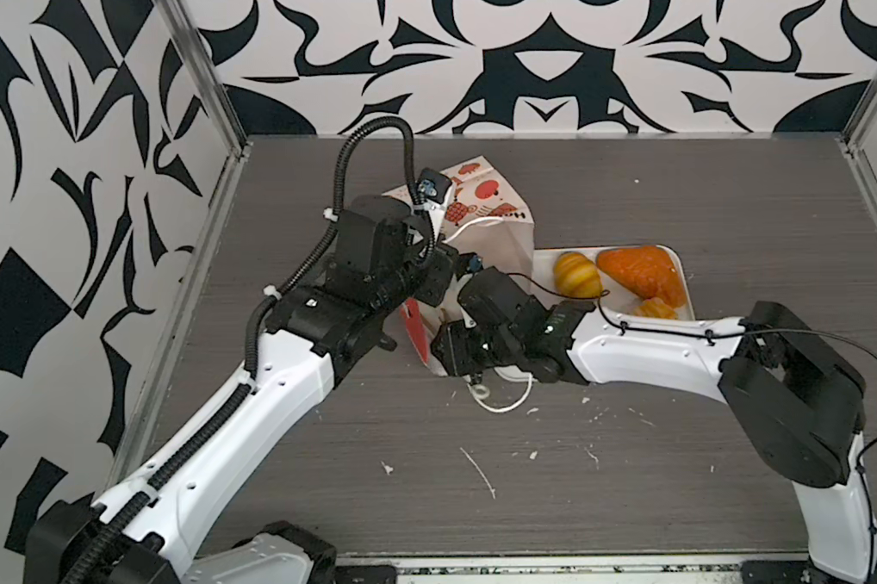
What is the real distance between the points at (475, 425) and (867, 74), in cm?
90.7
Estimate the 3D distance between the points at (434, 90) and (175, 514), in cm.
87.8
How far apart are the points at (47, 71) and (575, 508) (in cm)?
83.8
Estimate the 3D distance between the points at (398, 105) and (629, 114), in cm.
43.8
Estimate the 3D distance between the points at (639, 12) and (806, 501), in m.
0.769
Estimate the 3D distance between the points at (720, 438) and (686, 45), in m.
0.645
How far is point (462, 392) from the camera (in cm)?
91.5
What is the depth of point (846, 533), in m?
0.590
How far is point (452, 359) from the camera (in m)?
0.785
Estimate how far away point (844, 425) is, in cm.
51.7
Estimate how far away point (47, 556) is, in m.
0.395
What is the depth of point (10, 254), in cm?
72.8
